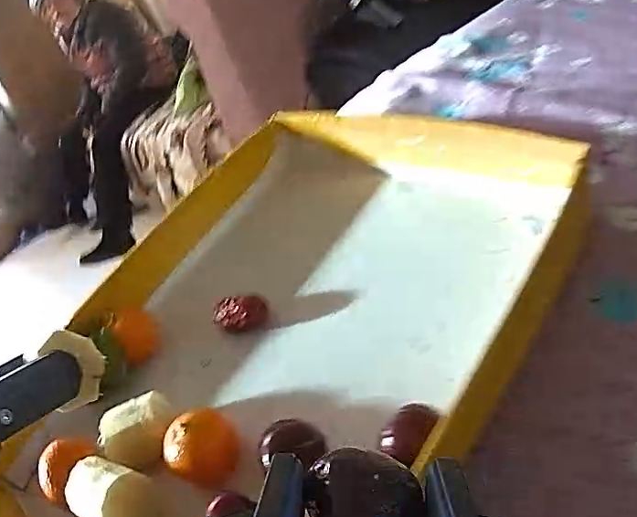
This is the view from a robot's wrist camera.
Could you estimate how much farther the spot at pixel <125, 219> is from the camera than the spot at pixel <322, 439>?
189.2 centimetres
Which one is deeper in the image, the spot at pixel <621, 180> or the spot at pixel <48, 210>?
the spot at pixel <48, 210>
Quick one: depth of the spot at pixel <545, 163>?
28.5 centimetres
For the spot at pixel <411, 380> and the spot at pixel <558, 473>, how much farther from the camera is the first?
5.5 centimetres
